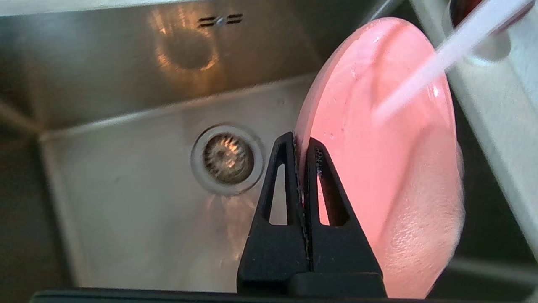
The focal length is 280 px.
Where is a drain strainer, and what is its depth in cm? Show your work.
Pixel: (227, 157)
Opposite edges: (191, 160), (263, 160)
Apparent span = 263 - 191 = 72 px
Real span ≈ 11.6 cm
Distance = focal length × real span / apparent span = 280 × 11.6 / 72 = 45.1 cm
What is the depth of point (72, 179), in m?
0.37
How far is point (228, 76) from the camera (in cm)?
42.5
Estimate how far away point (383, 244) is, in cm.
19.1
